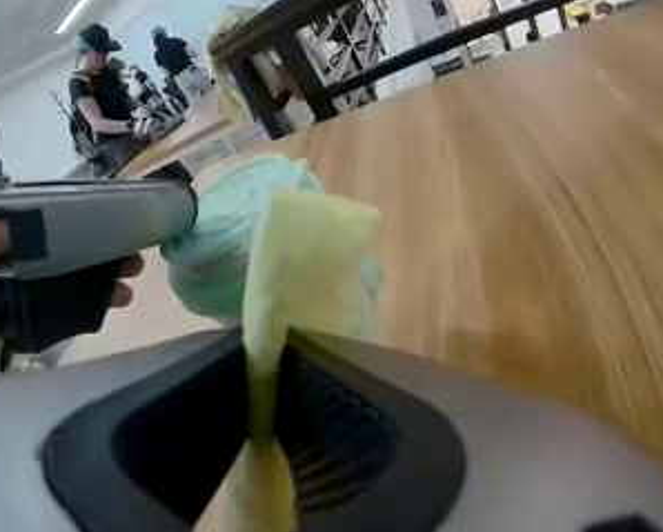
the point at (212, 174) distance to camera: 73.3 cm.
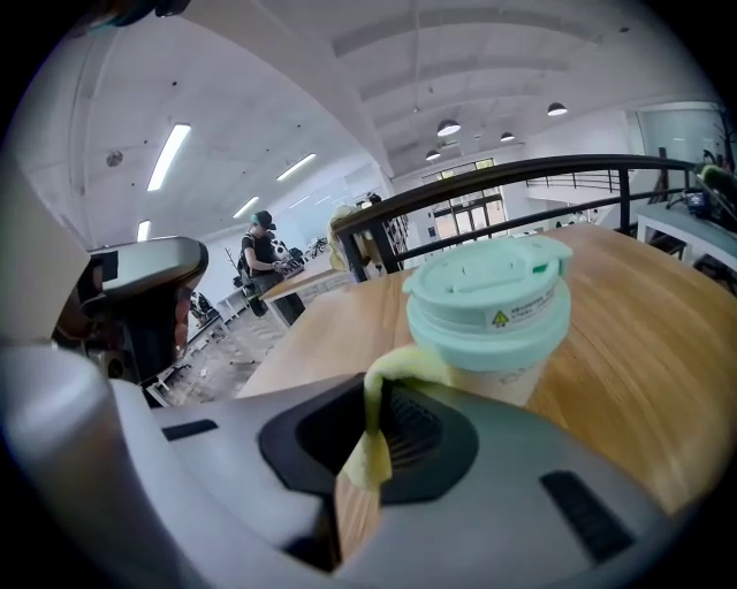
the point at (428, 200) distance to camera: 59.2 cm.
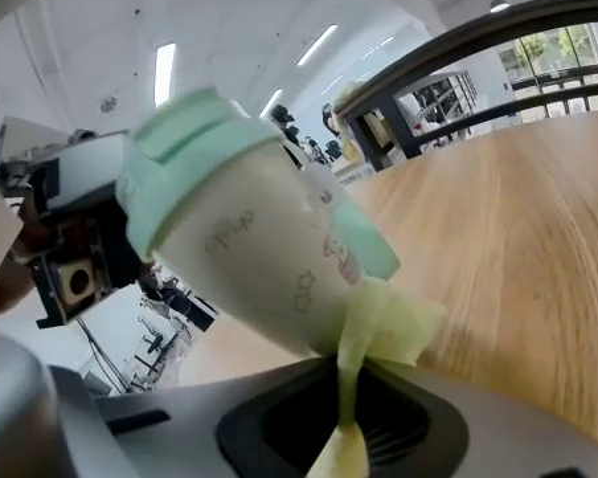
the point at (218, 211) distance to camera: 7.8 cm.
